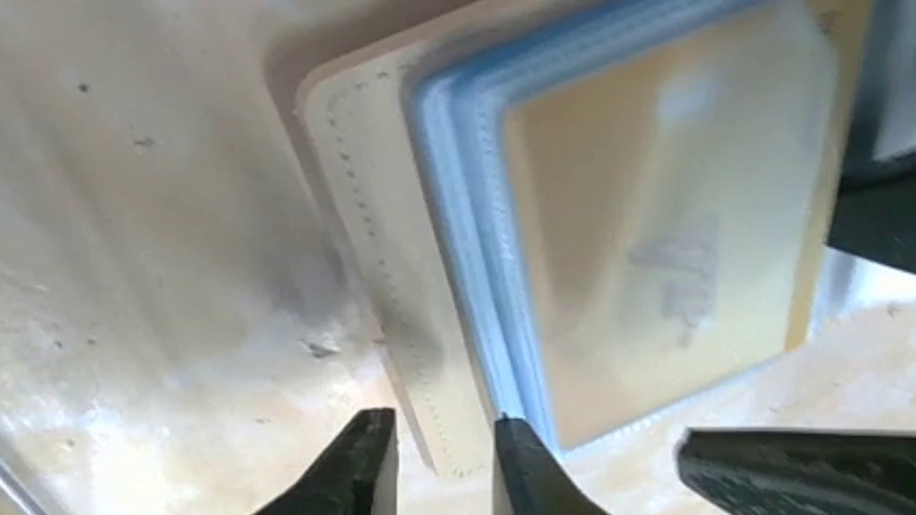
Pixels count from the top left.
In this image, the gold card at (672, 155) sits on the gripper's right.
Looking down the gripper's axis, the fingertips are behind the gold card at (672, 155) by 2 centimetres.
